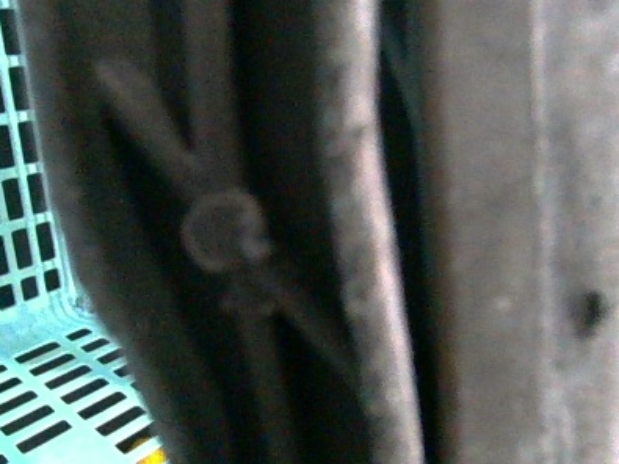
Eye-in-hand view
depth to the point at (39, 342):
0.316 m
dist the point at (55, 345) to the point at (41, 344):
0.009 m
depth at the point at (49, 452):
0.241 m
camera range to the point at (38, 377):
0.288 m
